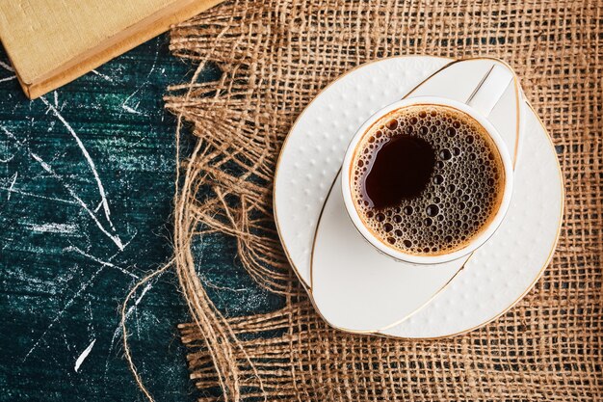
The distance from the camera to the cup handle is 46.3cm.
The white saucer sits 49.2cm from the camera.
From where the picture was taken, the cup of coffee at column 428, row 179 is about 47.7cm away.
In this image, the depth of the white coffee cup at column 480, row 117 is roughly 45.2cm.
